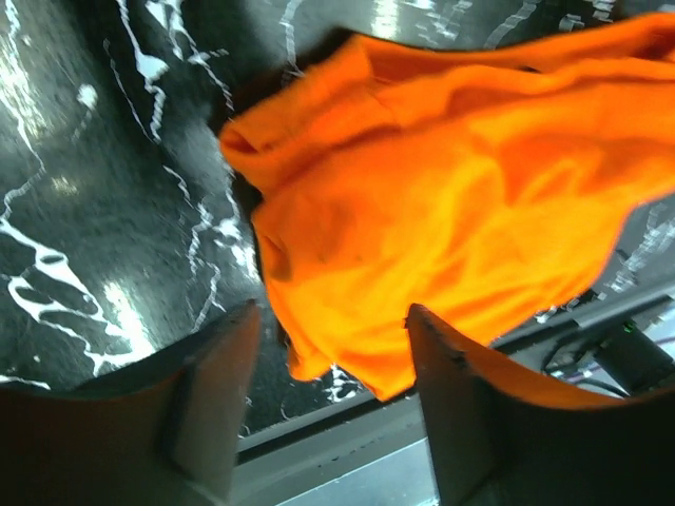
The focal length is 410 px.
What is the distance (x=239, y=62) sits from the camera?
5.35 inches

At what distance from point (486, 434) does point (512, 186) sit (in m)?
0.126

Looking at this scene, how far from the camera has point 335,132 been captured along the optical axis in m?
0.137

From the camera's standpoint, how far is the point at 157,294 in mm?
185

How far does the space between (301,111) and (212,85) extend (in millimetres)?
31

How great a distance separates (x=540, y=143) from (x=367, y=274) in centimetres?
9.4

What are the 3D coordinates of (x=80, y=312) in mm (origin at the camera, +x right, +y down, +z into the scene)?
(-110, 24, 174)

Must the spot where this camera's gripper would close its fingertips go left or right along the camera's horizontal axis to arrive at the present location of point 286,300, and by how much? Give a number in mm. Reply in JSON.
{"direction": "left", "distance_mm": 21}

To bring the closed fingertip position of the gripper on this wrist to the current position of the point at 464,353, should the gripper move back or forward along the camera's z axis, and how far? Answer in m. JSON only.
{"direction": "back", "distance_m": 0.053}

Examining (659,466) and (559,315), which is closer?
(659,466)

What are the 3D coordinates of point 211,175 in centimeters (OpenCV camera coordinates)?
(-4.9, -3.1, 15.8)

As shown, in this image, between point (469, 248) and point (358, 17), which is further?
point (469, 248)

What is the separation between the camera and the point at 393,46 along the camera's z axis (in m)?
0.150

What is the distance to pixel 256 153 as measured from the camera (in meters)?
0.139

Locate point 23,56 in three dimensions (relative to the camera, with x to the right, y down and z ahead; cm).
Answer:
(-8.7, -5.5, 11.2)

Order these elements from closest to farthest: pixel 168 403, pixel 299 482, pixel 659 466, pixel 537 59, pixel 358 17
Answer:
1. pixel 659 466
2. pixel 168 403
3. pixel 358 17
4. pixel 537 59
5. pixel 299 482

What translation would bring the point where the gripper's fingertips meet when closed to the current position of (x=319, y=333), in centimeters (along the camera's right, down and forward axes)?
(-0.8, 1.9, 5.9)

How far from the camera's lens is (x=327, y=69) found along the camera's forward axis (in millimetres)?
137

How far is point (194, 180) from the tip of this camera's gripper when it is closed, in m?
0.072

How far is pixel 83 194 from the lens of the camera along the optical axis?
0.143 meters

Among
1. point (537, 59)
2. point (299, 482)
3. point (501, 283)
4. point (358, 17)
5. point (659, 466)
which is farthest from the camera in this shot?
point (299, 482)

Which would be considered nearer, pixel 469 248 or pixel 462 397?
pixel 462 397

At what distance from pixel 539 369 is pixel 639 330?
0.433ft

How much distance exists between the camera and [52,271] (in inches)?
6.16

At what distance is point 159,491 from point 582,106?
0.696ft

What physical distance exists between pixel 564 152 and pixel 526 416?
0.156m

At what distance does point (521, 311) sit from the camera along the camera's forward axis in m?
0.297
